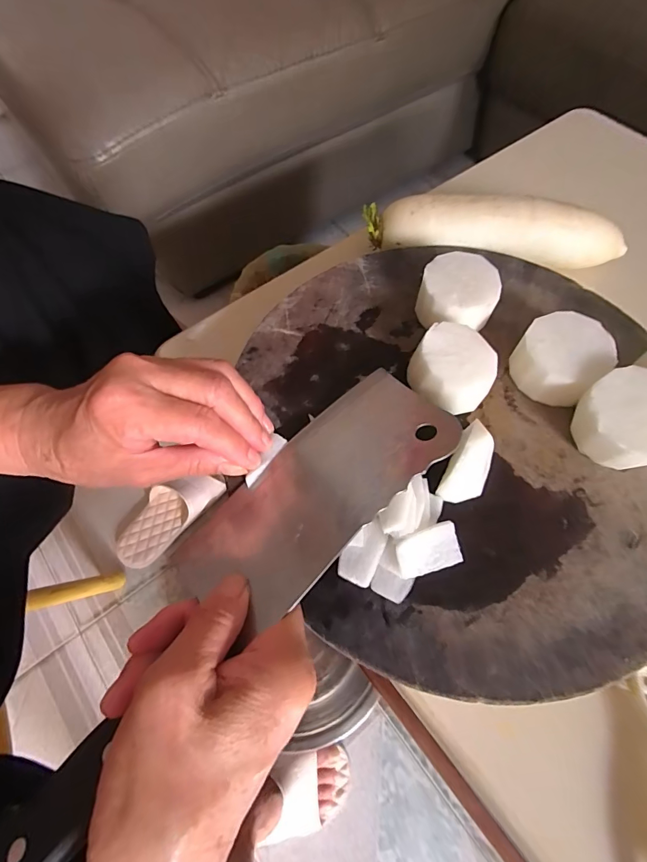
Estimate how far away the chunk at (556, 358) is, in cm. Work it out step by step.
Endpoints: (521, 392), (598, 321)
Actual span ≈ 6.7 cm
Apparent span = √((598 - 521)² + (392 - 321)²) = 105 px
Focal length ≈ 420 px
Depth = focal length · actual span / apparent span = 420 · 6.7 / 105 = 26.8 cm
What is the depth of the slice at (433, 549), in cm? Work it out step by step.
Endpoints: (397, 560), (458, 541)
Actual span ≈ 3.4 cm
Apparent span = √((458 - 397)² + (560 - 541)²) = 64 px
Depth = focal length · actual span / apparent span = 420 · 3.4 / 64 = 22.3 cm
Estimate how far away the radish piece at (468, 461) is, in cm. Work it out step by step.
Endpoints: (479, 420), (443, 501)
Actual span ≈ 5.0 cm
Apparent span = √((479 - 443)² + (501 - 420)²) = 89 px
Depth = focal length · actual span / apparent span = 420 · 5.0 / 89 = 23.6 cm
